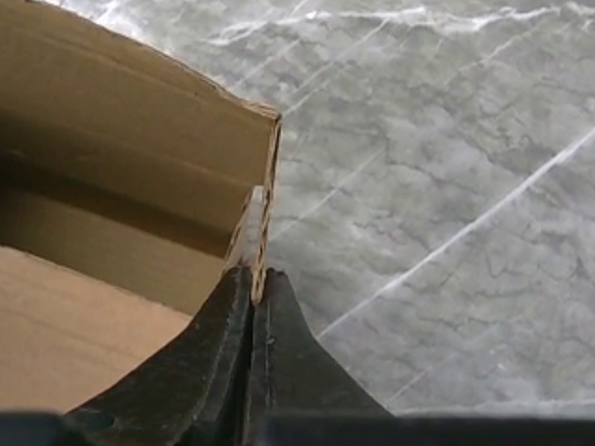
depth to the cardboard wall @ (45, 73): 13.6 centimetres
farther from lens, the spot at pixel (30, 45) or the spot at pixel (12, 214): The spot at pixel (12, 214)
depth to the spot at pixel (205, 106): 12.9 centimetres
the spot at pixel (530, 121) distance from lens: 27.4 centimetres
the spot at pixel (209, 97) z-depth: 12.4 centimetres
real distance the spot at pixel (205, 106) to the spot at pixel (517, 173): 17.5 centimetres
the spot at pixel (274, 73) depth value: 27.1 centimetres
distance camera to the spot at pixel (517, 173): 27.3 centimetres
